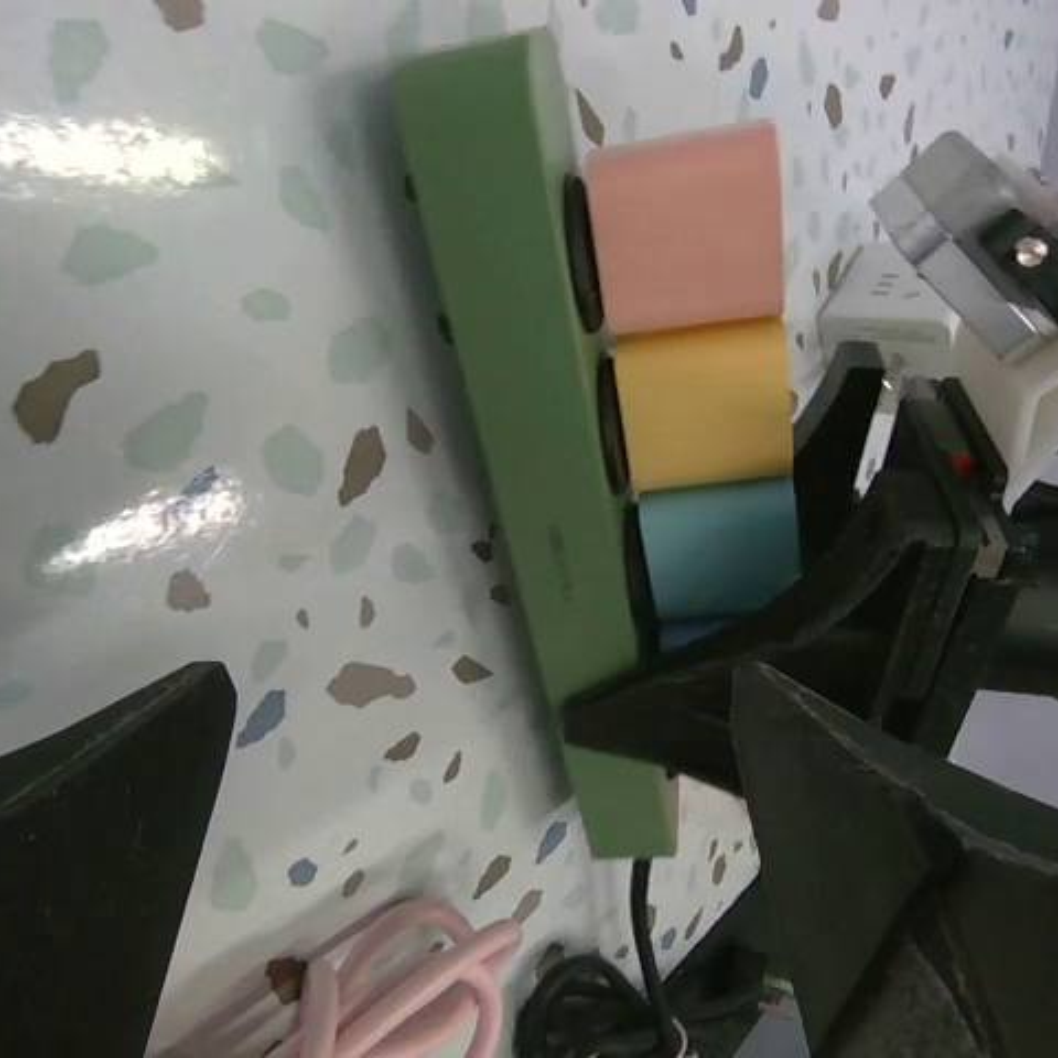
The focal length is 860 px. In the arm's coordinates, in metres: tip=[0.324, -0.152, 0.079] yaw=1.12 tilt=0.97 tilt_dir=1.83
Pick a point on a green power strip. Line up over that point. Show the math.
Green power strip: pixel (483, 109)
Spot straight below the gripper: (250, 584)
Error right in the picture ≈ 0.038 m
Error up in the picture ≈ 0.100 m
Picture right, in the arm's axes = (cos(yaw), sin(yaw)) = (cos(1.12), sin(1.12)) = (0.436, 0.900)
Picture up, in the arm's axes = (-sin(yaw), cos(yaw)) = (-0.900, 0.436)
Move = error right · picture right + error up · picture up = 0.038 · (0.436, 0.900) + 0.100 · (-0.900, 0.436) = (-0.073, 0.078) m
Target = tip + move = (0.324, -0.152) + (-0.073, 0.078) = (0.251, -0.074) m
Length of the move = √((-0.073)² + 0.078²) = 0.107 m
Already lined up (within 0.02 m)? 0.107 ≥ 0.02, so no
